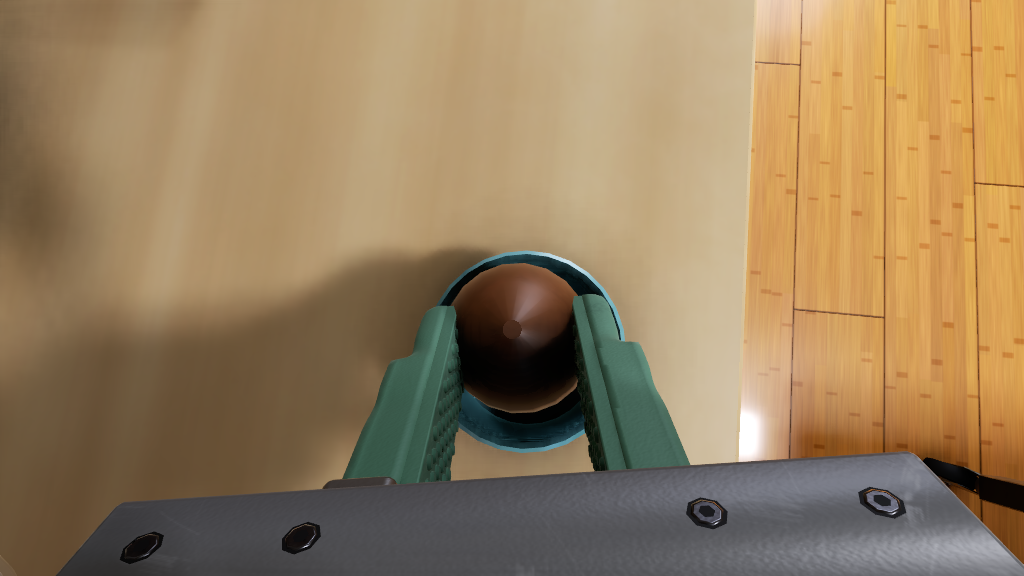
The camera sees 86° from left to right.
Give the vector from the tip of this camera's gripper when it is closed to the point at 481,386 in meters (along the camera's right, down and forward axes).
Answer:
(-0.010, 0.015, -0.013)

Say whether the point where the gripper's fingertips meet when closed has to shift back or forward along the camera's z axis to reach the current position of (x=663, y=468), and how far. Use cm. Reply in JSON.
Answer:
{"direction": "back", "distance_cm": 8.9}

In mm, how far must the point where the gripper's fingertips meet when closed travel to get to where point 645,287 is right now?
91

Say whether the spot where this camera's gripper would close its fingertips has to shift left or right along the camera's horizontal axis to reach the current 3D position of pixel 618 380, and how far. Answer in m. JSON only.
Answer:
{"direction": "right", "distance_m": 0.021}

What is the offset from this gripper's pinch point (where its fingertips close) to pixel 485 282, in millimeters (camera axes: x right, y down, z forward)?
(-9, -14, -12)

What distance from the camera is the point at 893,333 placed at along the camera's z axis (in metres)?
0.956

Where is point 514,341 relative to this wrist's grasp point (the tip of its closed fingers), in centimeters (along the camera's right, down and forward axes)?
(-0.1, 0.1, -2.6)

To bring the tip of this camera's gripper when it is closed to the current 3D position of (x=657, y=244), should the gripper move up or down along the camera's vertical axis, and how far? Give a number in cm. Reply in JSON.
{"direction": "up", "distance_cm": 3.1}

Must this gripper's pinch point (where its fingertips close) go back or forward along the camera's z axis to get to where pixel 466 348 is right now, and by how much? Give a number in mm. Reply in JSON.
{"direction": "back", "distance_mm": 20}

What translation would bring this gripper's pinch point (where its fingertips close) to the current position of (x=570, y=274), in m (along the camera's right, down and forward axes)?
(0.020, -0.018, 0.039)

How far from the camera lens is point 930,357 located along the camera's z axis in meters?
0.946

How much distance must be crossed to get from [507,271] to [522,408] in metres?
0.039

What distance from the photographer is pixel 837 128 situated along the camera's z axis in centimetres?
101.7

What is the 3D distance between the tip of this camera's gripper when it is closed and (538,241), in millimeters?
84

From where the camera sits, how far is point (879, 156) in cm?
100.5

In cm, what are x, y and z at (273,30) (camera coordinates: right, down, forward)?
(-11.5, -12.4, 26.4)

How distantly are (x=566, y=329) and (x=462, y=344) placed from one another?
0.092 feet

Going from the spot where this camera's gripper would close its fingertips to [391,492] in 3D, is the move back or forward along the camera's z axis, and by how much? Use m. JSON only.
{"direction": "back", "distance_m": 0.089}

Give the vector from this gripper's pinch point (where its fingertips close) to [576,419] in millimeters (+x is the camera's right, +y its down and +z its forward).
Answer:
(22, 36, 39)
